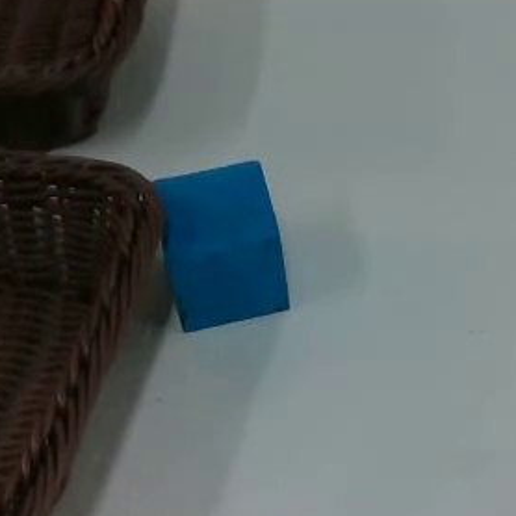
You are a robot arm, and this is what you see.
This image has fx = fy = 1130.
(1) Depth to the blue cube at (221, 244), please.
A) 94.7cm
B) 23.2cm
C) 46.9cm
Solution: C
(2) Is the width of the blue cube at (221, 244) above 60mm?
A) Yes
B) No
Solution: B
